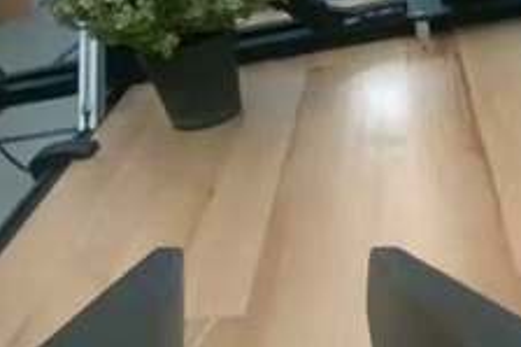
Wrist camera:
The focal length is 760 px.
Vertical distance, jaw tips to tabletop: 17.9 cm.
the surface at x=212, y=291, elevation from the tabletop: 0.0 cm.
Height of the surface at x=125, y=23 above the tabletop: 11.6 cm.
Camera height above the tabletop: 24.0 cm.
